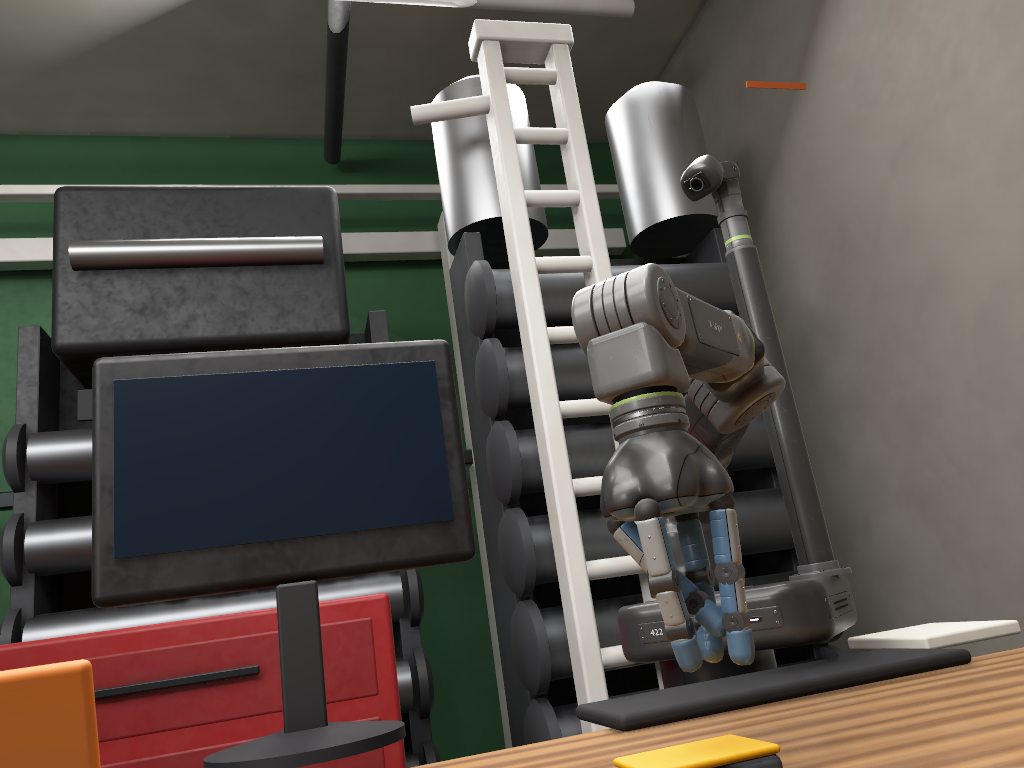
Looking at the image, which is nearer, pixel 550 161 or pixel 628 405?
pixel 628 405

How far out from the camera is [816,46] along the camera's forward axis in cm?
303.3

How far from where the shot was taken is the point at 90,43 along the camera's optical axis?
346.6cm

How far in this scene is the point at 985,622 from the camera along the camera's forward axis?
3.947ft

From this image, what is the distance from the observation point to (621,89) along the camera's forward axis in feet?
14.182

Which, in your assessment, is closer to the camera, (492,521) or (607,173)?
(492,521)

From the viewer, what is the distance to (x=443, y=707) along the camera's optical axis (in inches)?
142.60

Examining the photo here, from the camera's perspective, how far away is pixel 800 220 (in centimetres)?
319.8

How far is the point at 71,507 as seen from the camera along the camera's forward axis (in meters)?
2.840

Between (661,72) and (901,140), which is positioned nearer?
(901,140)

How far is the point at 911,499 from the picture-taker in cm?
272.0

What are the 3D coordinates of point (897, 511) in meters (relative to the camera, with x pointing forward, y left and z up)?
(2.787, -1.348, -0.446)

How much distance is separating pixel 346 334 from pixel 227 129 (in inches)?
79.33

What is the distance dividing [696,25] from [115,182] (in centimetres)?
298.5

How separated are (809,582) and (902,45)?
227.1 cm

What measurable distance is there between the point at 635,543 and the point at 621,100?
272.5 cm

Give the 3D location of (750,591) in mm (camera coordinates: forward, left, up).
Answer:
(1059, -317, -276)

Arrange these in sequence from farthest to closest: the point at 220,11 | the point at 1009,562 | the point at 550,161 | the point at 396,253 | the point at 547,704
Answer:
the point at 550,161 → the point at 396,253 → the point at 220,11 → the point at 1009,562 → the point at 547,704

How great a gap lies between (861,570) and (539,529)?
56.29 inches

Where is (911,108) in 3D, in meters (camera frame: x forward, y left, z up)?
(2.603, -1.305, 0.900)

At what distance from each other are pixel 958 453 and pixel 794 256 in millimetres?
1075

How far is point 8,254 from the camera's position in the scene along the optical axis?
361.3 centimetres

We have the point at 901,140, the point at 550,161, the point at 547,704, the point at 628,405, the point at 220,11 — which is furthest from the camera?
the point at 550,161
